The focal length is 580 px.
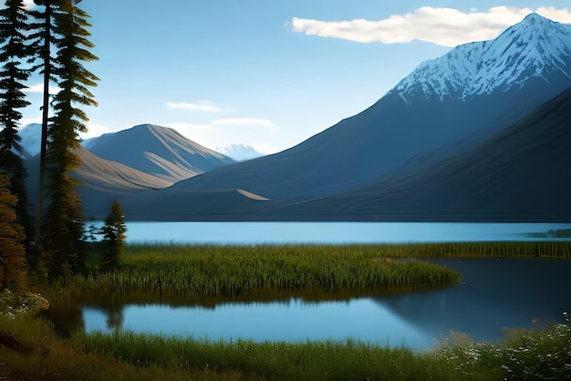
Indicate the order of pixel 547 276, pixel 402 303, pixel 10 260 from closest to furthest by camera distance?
pixel 10 260 < pixel 402 303 < pixel 547 276

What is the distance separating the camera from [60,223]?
4169cm

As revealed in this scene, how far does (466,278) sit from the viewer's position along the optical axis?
5119cm

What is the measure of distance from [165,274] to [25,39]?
1938 cm

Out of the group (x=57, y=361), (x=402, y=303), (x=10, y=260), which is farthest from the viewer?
(x=402, y=303)

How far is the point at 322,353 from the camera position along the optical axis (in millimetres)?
20641

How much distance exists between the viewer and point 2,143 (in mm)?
39812

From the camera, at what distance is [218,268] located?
45.9 metres

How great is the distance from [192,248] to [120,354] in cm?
4216

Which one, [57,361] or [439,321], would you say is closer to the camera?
[57,361]

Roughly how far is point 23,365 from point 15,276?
14.0m

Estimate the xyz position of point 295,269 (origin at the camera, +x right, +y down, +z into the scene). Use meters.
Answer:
(0.76, 6.32, 46.28)

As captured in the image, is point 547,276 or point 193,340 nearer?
point 193,340

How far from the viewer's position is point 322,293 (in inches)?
1614

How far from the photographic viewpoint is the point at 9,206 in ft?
118

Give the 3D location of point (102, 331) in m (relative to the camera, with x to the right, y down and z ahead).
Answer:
(-9.01, 6.92, 28.59)

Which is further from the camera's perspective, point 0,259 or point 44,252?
point 44,252

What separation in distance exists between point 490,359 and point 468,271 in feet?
127

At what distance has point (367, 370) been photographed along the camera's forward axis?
58.7 feet

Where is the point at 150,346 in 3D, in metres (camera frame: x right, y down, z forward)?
(-4.93, 5.72, 21.30)

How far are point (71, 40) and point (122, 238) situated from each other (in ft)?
50.0

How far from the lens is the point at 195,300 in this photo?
124 feet

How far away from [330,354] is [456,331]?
42.8 feet
